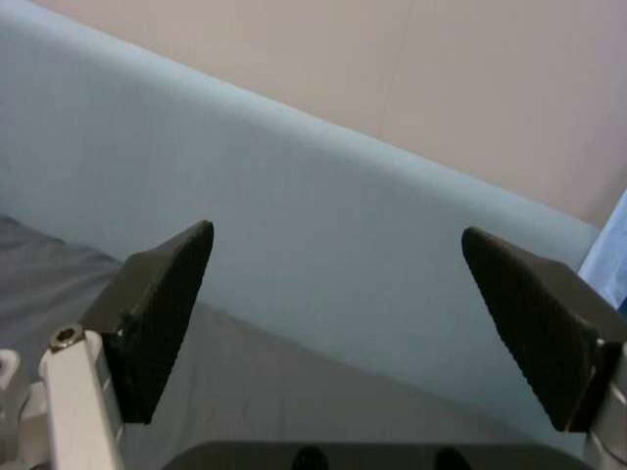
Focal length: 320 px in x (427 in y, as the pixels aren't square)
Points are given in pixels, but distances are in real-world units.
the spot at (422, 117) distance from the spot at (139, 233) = 0.690 m
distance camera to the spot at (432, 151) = 0.744 m
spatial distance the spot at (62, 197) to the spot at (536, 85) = 1.098 m
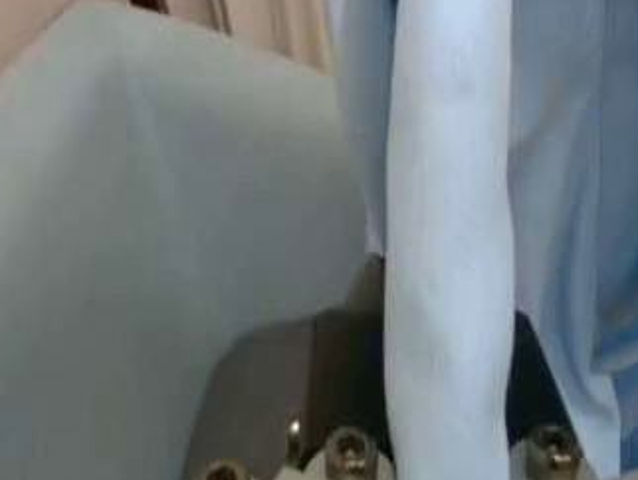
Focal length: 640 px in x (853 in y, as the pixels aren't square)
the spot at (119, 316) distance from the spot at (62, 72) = 0.205 m
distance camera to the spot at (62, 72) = 0.707 m
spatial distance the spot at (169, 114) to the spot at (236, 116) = 0.079 m
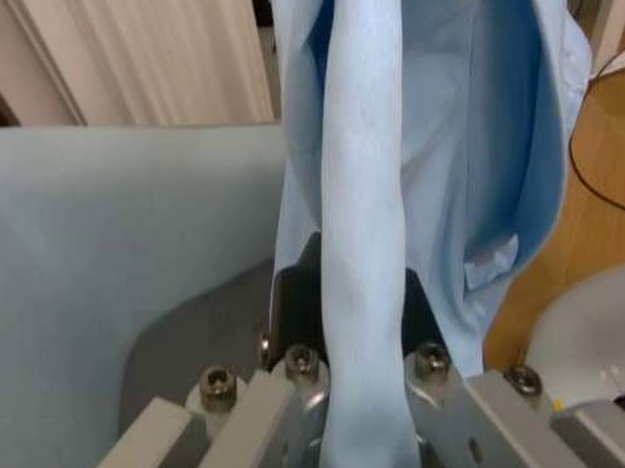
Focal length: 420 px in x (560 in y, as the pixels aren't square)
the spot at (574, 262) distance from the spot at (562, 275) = 0.047 m
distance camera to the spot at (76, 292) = 0.660 m
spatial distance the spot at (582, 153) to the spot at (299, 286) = 1.447 m
